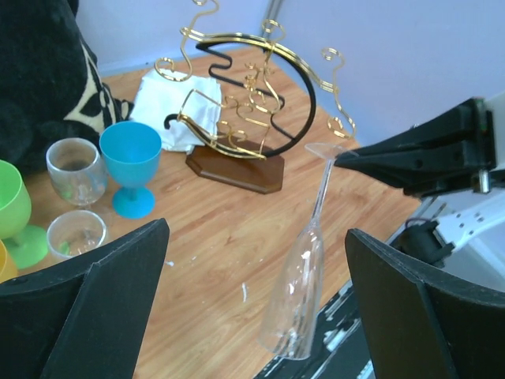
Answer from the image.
Prompt: Pushing the yellow cup at 8,266 in a straight line until it touches the blue cup at 130,144: which way does the yellow cup at 8,266 travel in the camera's view, left or right?
Options: right | left
Response: right

Prompt: With pixel x growing to the right, is the x of the blue cup at 130,144 minus the x of the yellow cup at 8,266 positive or negative?
Options: negative | positive
Response: positive

Prompt: Tearing strips off a print of this image starting at its bottom, which of the blue cup at 130,144 or the yellow cup at 8,266 is torn away first?
Options: the yellow cup | the blue cup
Response: the yellow cup

